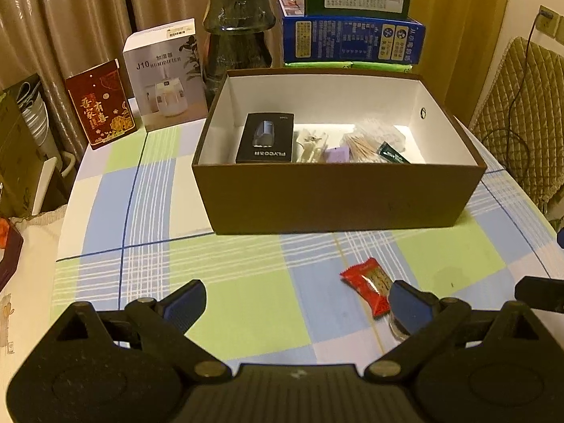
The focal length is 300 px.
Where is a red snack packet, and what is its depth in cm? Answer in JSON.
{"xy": [368, 285], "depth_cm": 31.4}
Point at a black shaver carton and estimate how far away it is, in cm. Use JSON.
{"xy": [265, 138], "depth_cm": 44.1}
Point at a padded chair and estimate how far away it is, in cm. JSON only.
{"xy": [544, 116], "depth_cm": 64.8}
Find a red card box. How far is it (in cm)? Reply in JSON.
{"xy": [101, 104], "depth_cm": 44.3}
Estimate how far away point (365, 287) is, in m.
0.316
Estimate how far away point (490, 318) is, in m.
0.074
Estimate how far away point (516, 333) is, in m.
0.067
